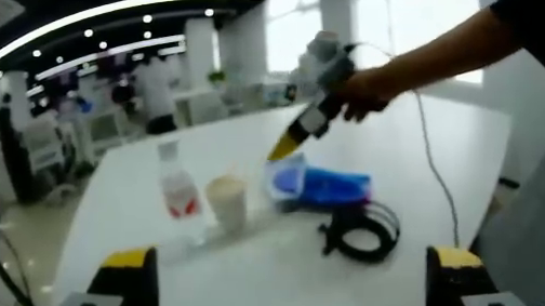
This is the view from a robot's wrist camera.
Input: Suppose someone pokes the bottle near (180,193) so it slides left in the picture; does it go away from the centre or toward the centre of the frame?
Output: away from the centre
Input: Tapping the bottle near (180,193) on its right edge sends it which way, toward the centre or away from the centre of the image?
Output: away from the centre
